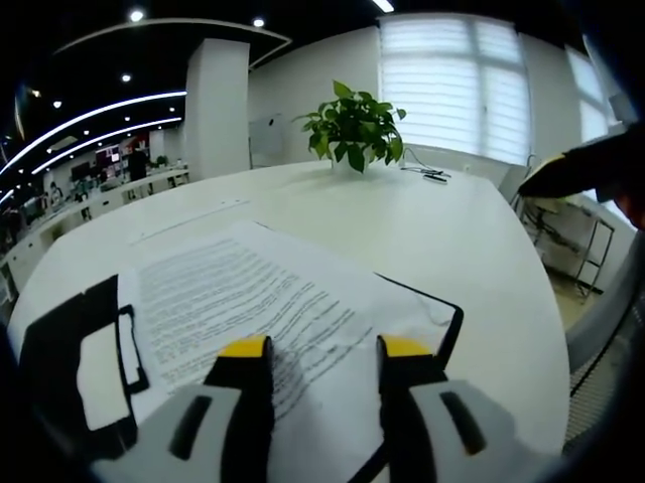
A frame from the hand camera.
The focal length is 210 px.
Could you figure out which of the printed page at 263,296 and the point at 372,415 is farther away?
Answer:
the printed page at 263,296
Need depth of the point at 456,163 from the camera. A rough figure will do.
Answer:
approx. 176 cm
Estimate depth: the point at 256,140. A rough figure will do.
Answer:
approx. 312 cm
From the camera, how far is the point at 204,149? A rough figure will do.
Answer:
approx. 210 cm
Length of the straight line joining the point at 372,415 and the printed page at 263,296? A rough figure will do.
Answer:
approx. 11 cm
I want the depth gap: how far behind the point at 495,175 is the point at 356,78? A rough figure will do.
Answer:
approx. 48 cm
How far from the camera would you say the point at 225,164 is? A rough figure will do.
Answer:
approx. 243 cm
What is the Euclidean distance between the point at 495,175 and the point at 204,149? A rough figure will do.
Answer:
approx. 326 cm
